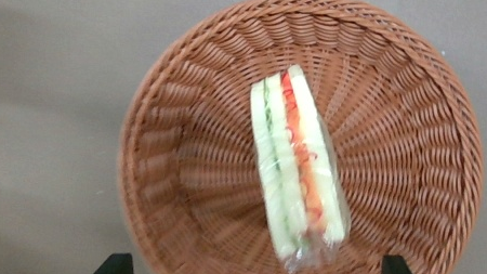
Which side of the round reddish-brown basket at [408, 186] would you tap to send it toward the middle of the picture, left or right? Answer: right
The round reddish-brown basket at [408, 186] would end up on which side, right or left, if the picture were turned through 360°? Answer: right
